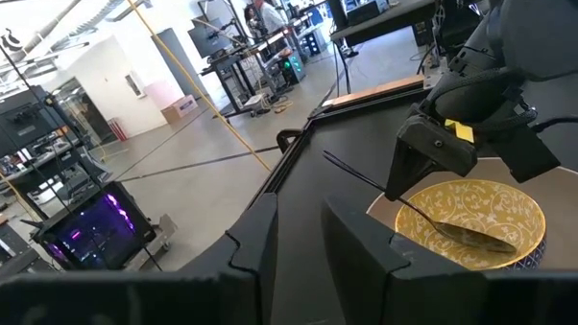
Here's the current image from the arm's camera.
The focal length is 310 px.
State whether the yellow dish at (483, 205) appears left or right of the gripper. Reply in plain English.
Right, judging by the image.
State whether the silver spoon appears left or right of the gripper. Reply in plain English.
Right, judging by the image.
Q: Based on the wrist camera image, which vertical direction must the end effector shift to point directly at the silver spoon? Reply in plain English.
Down, toward the silver spoon.
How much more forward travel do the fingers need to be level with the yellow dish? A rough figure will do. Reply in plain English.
18cm or so.
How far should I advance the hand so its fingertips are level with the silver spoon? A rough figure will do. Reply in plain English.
About 16cm.
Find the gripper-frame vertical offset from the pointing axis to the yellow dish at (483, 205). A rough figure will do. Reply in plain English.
Go 10cm down.
